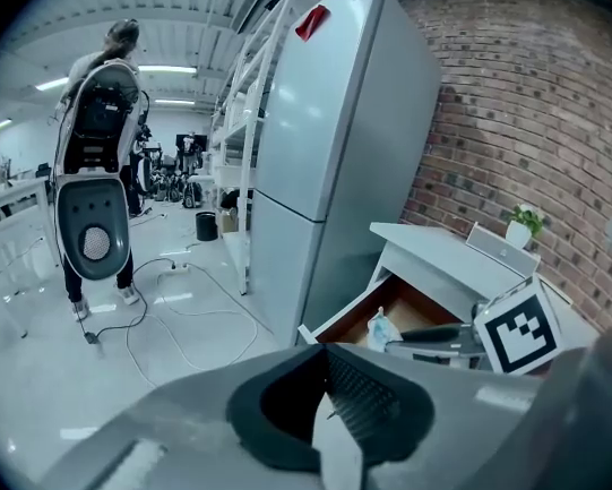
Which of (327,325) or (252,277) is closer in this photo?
(327,325)

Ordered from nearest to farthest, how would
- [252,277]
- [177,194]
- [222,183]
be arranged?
1. [252,277]
2. [222,183]
3. [177,194]

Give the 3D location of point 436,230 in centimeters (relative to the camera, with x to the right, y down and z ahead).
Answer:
(45.4, -5.8, 50.2)

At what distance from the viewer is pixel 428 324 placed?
1.177 feet

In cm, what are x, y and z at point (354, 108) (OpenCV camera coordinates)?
(11.6, -35.1, 36.1)

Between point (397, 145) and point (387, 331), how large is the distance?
602mm

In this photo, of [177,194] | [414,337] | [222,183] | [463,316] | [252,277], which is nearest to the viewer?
[414,337]

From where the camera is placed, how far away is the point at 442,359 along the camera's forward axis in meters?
0.121

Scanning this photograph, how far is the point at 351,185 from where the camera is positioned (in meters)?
0.478

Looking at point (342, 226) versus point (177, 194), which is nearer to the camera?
point (342, 226)

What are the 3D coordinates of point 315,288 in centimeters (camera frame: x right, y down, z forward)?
(3.2, 15.7, 60.4)

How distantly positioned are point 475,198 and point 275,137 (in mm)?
842

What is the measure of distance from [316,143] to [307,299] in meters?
0.510

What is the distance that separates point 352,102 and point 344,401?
532 mm

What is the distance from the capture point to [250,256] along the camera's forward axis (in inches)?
37.41

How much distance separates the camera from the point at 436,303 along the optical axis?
351 mm

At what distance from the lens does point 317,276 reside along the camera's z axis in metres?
0.582

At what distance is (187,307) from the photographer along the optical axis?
0.867 metres

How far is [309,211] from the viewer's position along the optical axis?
1.532 feet

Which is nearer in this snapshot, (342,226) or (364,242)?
(342,226)

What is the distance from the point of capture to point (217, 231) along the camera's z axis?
1.715m

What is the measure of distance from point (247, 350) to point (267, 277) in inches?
14.70

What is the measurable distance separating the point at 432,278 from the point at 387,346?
17.2 cm
